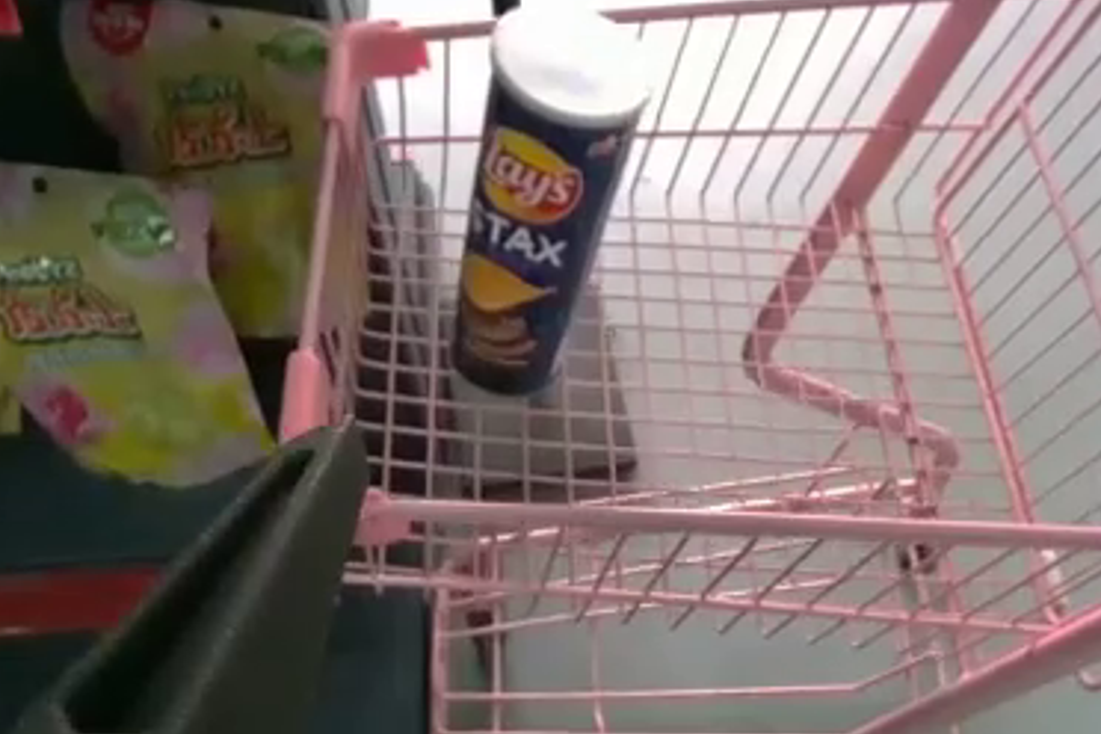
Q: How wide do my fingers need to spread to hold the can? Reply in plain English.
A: Close to 63 mm.
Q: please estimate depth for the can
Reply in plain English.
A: It's roughly 432 mm from the lens.
